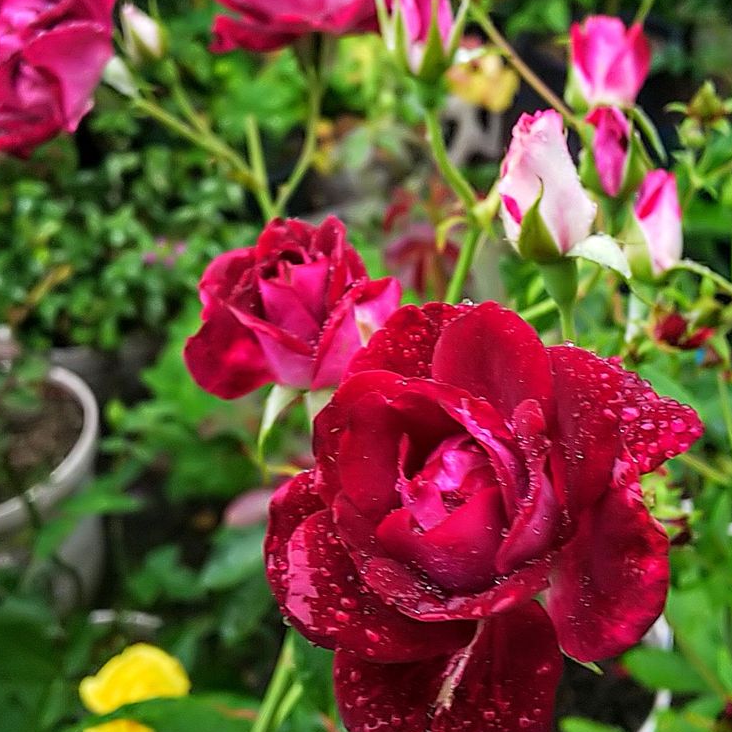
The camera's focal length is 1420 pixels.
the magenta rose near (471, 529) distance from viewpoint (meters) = 0.29
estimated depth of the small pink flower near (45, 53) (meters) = 0.41
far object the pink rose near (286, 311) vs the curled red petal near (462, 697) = pink rose
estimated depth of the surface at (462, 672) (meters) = 0.30
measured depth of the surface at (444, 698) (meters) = 0.30
